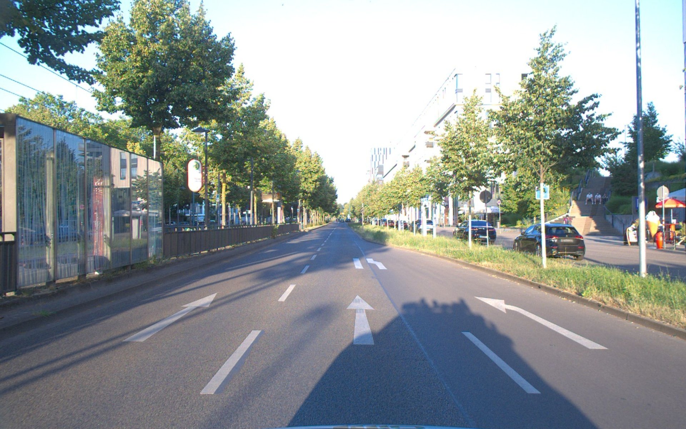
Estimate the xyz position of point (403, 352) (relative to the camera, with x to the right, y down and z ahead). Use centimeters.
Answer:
(66, 162, 694)

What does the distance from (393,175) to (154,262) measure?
44.2 m

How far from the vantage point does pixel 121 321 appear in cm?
892

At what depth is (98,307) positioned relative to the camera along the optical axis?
9887mm

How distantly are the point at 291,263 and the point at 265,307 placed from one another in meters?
10.7

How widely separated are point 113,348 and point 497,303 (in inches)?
287

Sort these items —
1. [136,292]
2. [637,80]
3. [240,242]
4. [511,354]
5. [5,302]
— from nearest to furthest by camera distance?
[511,354], [5,302], [136,292], [637,80], [240,242]

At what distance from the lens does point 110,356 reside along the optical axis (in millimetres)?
6535

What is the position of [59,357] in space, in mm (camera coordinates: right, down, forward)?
(-3270, 1577, 6525)

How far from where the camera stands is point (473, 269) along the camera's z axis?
2011 centimetres

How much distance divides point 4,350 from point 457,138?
2330 centimetres

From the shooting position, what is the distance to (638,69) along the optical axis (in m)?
13.0

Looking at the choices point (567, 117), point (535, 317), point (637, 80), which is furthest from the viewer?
point (567, 117)

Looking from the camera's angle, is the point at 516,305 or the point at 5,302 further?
the point at 516,305

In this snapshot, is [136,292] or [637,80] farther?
[637,80]

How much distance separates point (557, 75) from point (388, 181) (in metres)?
50.1

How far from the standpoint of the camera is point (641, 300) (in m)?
9.85

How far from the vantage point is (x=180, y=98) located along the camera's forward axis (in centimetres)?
1614

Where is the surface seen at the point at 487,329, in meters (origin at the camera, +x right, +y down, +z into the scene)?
(2.04, 1.66, 8.46)

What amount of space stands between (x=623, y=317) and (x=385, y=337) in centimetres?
461

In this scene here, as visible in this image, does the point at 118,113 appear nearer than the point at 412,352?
No

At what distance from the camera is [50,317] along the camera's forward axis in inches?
329

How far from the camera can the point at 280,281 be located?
14.8 meters
